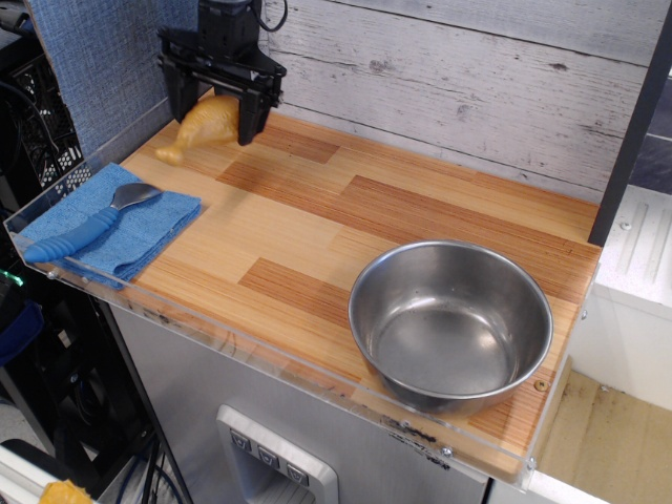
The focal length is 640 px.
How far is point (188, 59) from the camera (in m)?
0.48
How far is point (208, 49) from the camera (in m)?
0.46
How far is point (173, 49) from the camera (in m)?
0.48
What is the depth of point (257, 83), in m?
0.46
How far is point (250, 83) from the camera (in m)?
0.47
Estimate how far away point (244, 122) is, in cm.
48.0
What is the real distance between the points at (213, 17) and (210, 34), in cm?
1.3
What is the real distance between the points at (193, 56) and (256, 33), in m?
0.05
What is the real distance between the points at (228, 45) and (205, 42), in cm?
1.9
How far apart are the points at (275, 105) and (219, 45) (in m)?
0.06
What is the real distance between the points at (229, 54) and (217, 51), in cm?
0.9
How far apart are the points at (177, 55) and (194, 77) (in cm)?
1.9
